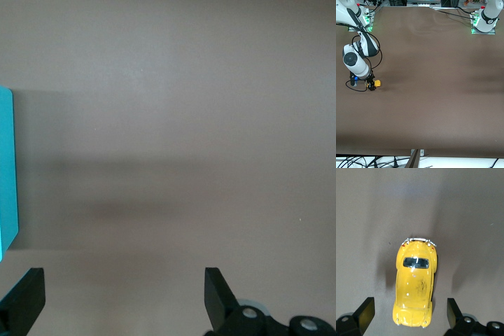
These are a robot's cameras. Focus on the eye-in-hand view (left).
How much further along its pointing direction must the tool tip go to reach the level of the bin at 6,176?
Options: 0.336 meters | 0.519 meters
0.336 meters
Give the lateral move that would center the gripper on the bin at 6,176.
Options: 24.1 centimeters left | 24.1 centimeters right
24.1 centimeters left
